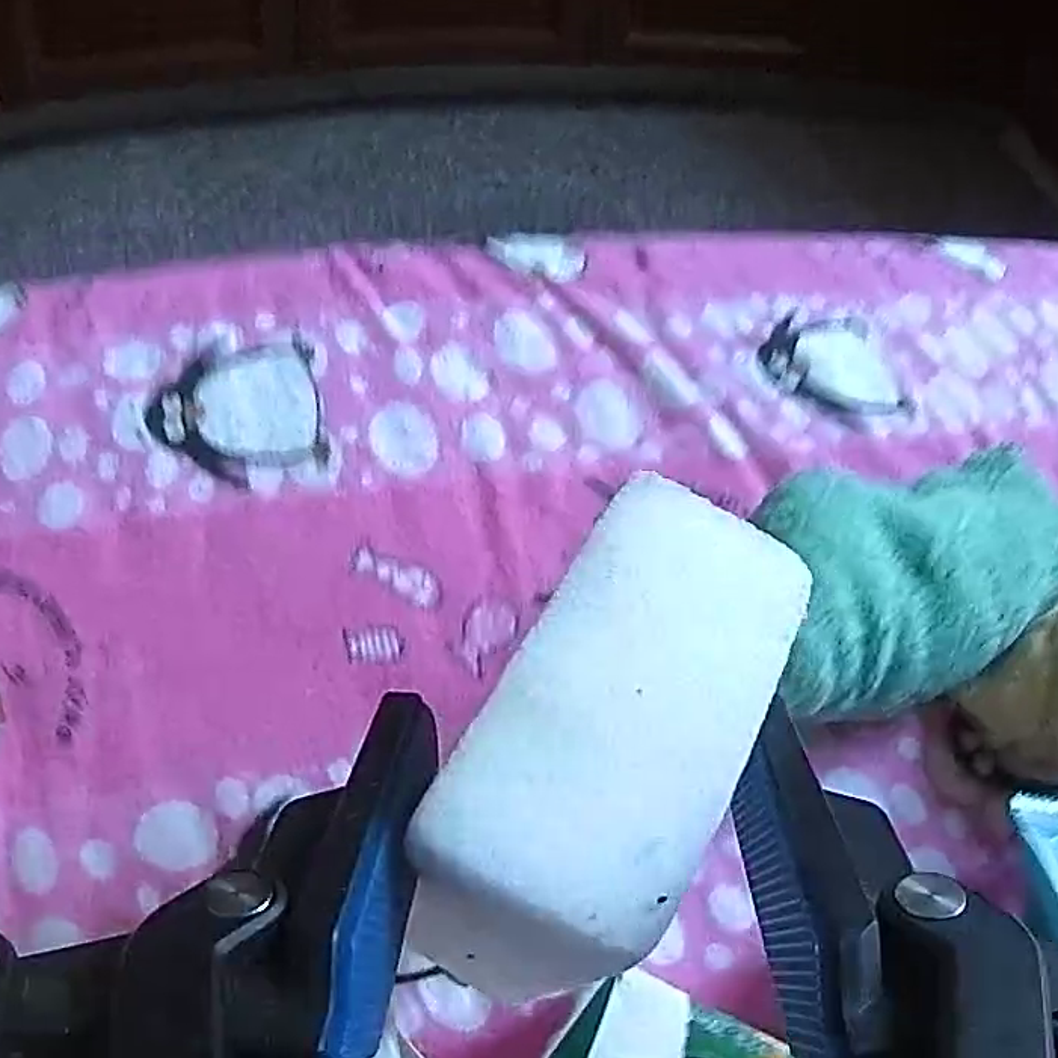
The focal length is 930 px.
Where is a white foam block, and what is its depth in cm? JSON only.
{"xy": [563, 826], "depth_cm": 9.2}
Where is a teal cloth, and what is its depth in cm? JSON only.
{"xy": [933, 574], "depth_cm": 21.7}
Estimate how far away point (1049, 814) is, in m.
0.199
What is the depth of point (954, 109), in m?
1.476
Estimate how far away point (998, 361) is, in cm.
33.0
